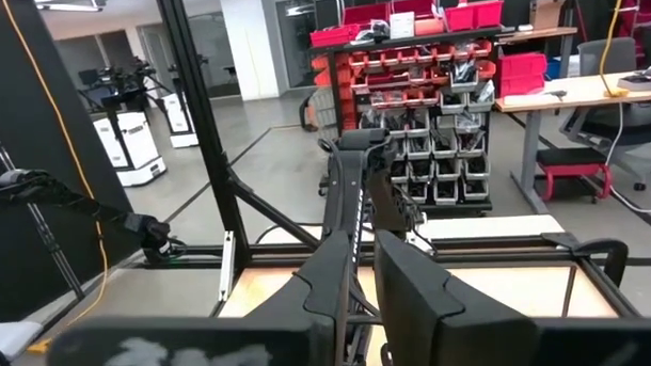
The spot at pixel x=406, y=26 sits 200.9 centimetres from the camera.
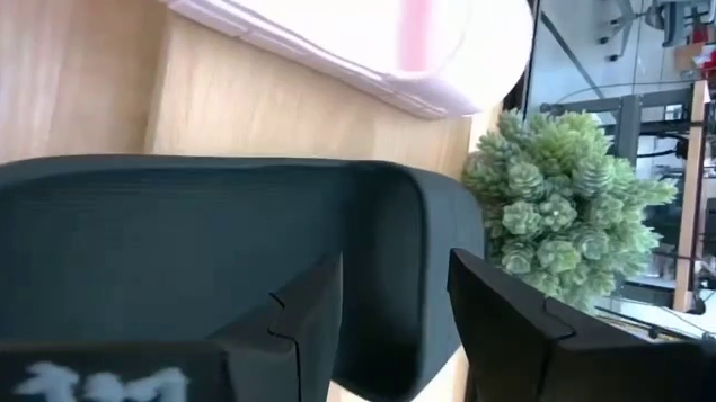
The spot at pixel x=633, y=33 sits 367.7 centimetres from the camera.
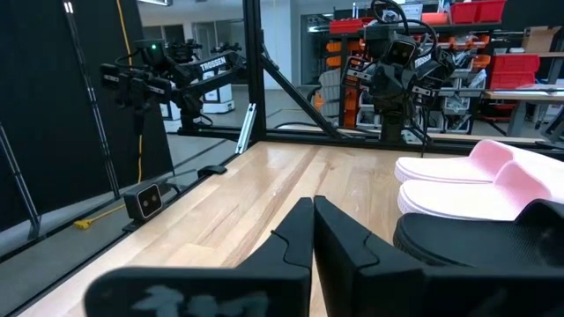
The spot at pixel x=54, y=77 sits 190.1 centimetres from the camera.
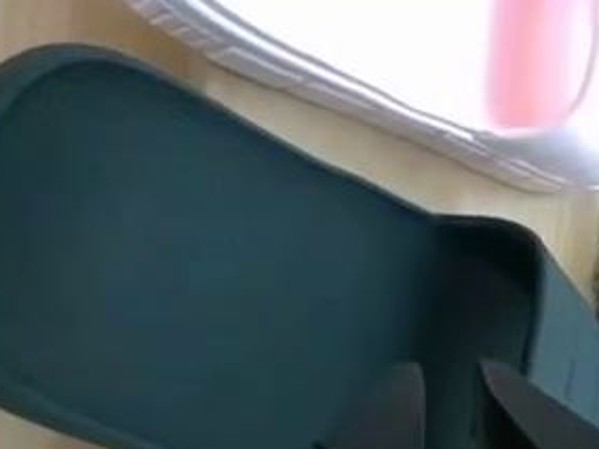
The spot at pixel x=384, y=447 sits 7.1 centimetres from the camera.
